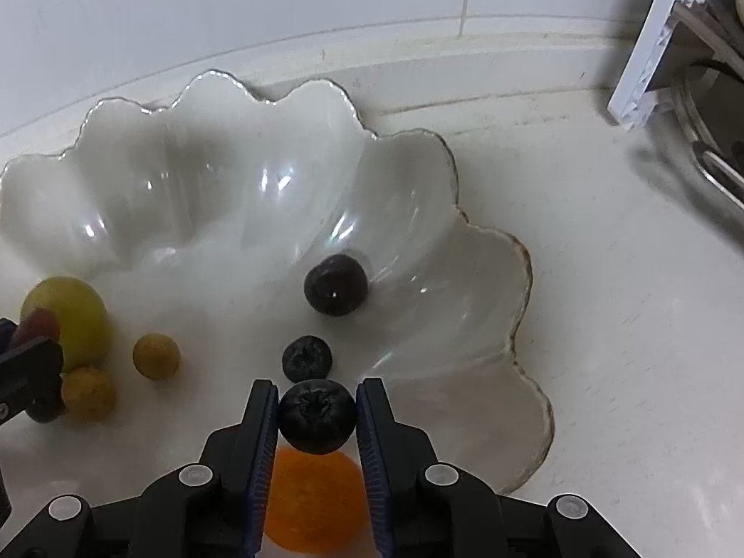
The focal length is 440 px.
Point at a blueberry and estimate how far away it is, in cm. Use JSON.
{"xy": [315, 418], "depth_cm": 11.1}
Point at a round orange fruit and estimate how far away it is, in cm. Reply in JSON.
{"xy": [314, 504], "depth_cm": 13.8}
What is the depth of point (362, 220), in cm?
20.3
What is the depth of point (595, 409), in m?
0.182
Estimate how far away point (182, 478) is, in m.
0.076
